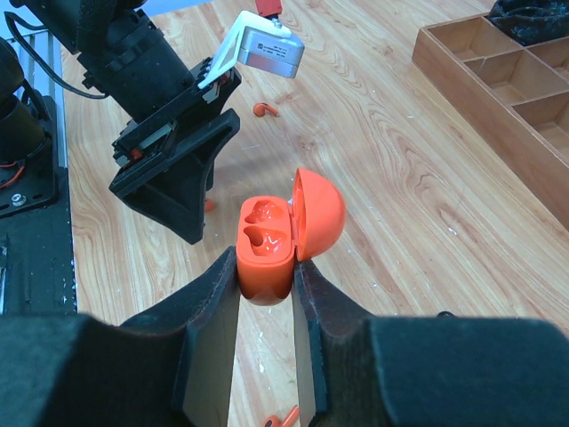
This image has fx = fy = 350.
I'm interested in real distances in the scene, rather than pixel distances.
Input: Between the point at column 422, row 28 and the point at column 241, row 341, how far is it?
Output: They're about 17.4 inches apart.
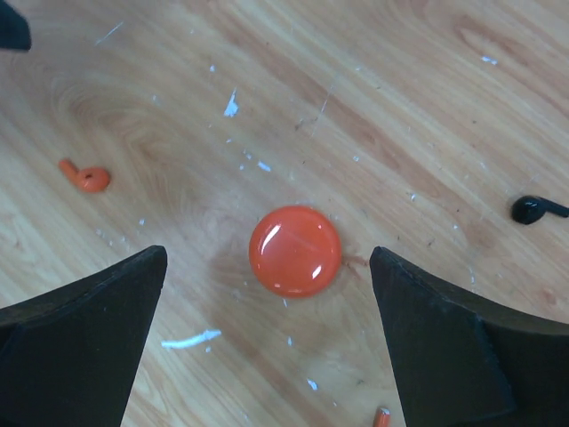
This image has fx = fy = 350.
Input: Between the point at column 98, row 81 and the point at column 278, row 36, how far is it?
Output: They're about 4.6 inches apart.
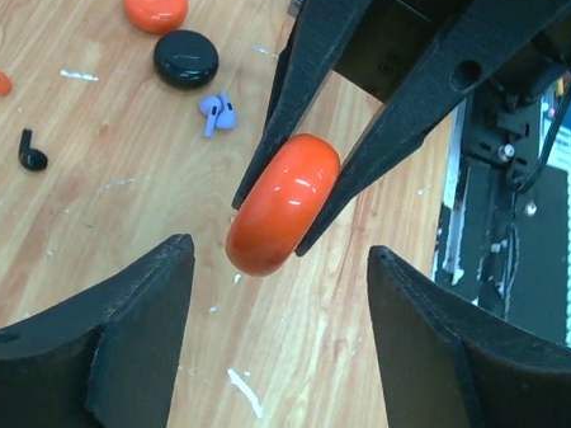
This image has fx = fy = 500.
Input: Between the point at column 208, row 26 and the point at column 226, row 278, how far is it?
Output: They're about 8.2 inches apart.
